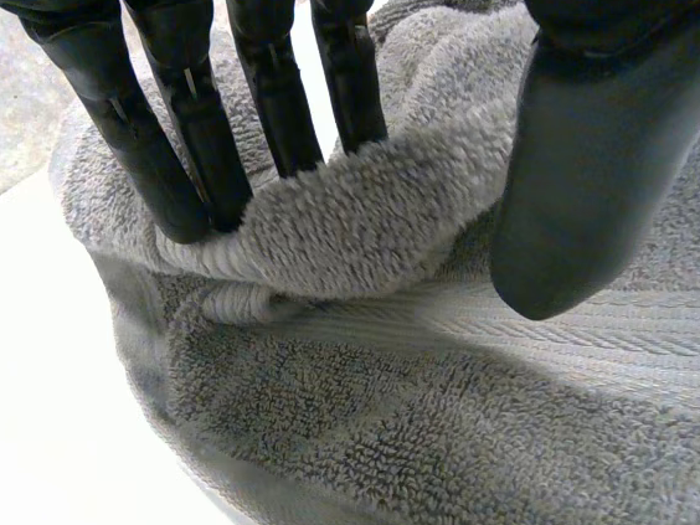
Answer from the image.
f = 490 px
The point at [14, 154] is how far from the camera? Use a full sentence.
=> The point at [14, 154] lies at roughly 613 mm from the camera.
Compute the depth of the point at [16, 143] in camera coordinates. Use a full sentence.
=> From the lens, the point at [16, 143] is about 612 mm away.
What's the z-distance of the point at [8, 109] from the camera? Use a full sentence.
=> Looking through the camera, the point at [8, 109] is about 597 mm away.
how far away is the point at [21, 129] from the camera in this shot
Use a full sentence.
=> The image puts the point at [21, 129] at a depth of 611 mm.
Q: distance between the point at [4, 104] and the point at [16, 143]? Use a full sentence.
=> The Euclidean distance from the point at [4, 104] to the point at [16, 143] measures 48 mm.
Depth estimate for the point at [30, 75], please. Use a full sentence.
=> In this image, the depth of the point at [30, 75] is roughly 603 mm.
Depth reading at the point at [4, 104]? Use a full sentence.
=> The point at [4, 104] lies at roughly 594 mm from the camera.
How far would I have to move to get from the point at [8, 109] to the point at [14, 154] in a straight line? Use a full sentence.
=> The 3D distance between the point at [8, 109] and the point at [14, 154] comes to 55 mm.
